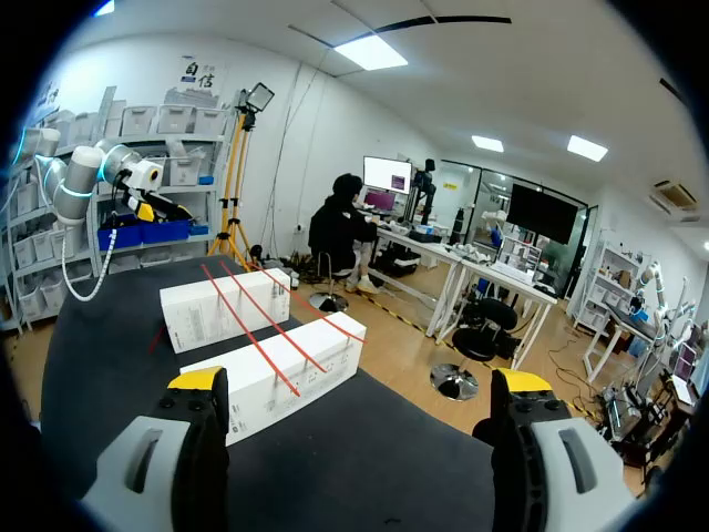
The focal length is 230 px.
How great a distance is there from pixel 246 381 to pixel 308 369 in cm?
9.4

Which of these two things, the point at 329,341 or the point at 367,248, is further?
the point at 367,248

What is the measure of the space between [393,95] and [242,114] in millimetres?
2485

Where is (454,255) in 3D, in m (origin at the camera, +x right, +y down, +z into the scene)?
(0.728, -0.121, 1.701)

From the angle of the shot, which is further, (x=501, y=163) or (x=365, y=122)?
(x=501, y=163)

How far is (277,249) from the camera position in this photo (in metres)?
2.877

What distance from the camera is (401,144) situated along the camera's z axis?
4109mm

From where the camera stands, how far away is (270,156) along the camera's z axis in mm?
2302

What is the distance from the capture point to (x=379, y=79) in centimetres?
231.5

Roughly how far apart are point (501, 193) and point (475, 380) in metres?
4.905

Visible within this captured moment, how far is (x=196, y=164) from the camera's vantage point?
130.9cm

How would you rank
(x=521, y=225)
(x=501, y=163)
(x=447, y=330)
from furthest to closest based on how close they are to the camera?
(x=501, y=163) > (x=447, y=330) > (x=521, y=225)

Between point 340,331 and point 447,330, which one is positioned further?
point 447,330

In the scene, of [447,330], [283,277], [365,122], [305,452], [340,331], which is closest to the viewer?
[305,452]

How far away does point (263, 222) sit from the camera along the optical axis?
2.570 metres

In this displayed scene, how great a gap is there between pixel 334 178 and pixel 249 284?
3.091 metres

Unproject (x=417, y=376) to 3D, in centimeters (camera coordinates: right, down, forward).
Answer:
(38.9, 72.1, 145.9)

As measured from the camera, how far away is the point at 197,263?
27.01 inches

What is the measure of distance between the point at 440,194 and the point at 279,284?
19.787 feet

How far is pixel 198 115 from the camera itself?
3.862 feet

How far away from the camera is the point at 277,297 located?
0.477m

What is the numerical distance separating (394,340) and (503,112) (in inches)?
123.01

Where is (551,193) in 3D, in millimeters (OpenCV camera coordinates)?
(4555, -1857, 3960)
